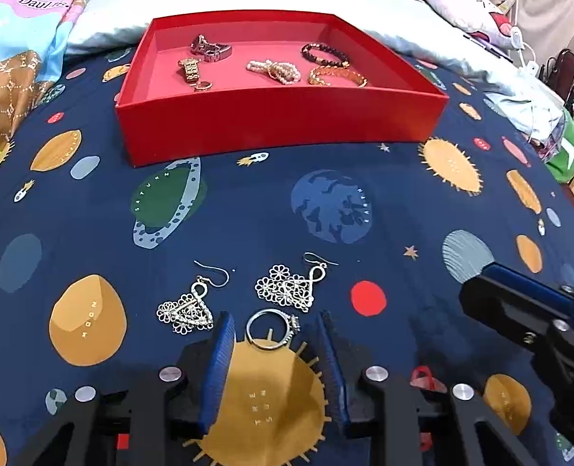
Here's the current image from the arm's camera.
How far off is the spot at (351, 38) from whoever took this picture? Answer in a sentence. The photo places the spot at (351, 38) at a depth of 0.296 meters.
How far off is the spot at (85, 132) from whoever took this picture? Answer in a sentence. The photo places the spot at (85, 132) at a depth of 0.194 meters.
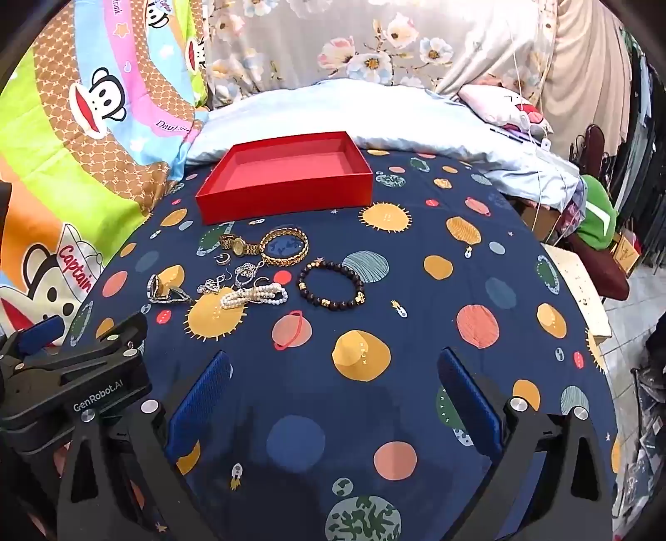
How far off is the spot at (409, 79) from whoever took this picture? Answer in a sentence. The photo places the spot at (409, 79) at a depth of 0.947 meters.
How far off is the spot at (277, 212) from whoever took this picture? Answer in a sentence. The photo places the spot at (277, 212) at a depth of 0.335 meters.
